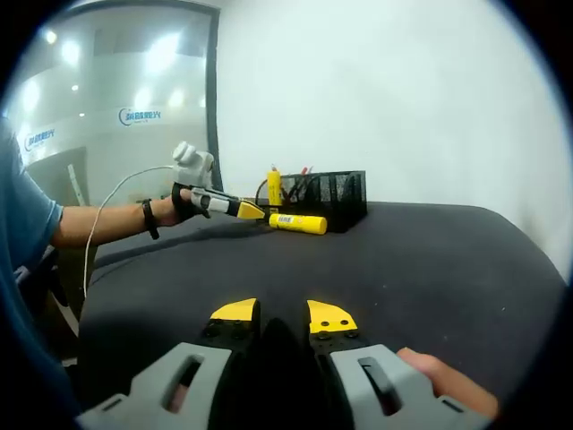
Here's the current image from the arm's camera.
Prompt: From where the camera stands, is the glue stick at (299, 223) or the table at (430, 260) closer?
Response: The table

Prompt: Estimate the distance that separates the table at (430, 260) and the point at (230, 129). In centimetres, please.
Response: 101.5 centimeters

Prompt: depth from camera for the point at (251, 303)
In centimetres, please.
Response: 9.9 centimeters

Prompt: The point at (227, 303) vs the point at (165, 335): how much deeper into the scene is the first, in centimetres?
Response: 4.9 centimeters

Prompt: Is the point at (252, 149) at a shallower depth than the point at (223, 275)? Answer yes or no.
Response: No

Prompt: Is the point at (399, 223) at less than 50 centimeters from the camera? Answer yes or no.
Response: Yes

Prompt: If I'm looking through this camera, how far away is the point at (230, 129), in centimetres?
Response: 91.6 centimeters

